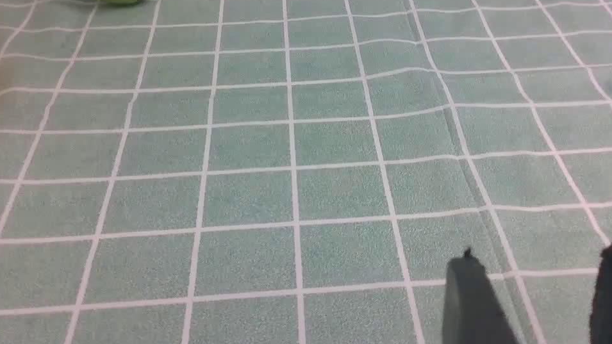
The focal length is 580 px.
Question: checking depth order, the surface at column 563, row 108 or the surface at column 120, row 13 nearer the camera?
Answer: The surface at column 563, row 108

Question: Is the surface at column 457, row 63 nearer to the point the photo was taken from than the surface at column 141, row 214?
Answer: No

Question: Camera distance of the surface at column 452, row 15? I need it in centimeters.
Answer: 42.0 centimeters

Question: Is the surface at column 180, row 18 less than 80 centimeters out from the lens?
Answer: Yes

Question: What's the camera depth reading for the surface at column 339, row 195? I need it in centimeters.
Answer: 30.1 centimeters

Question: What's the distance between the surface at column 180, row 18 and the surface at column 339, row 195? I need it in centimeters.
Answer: 21.5 centimeters

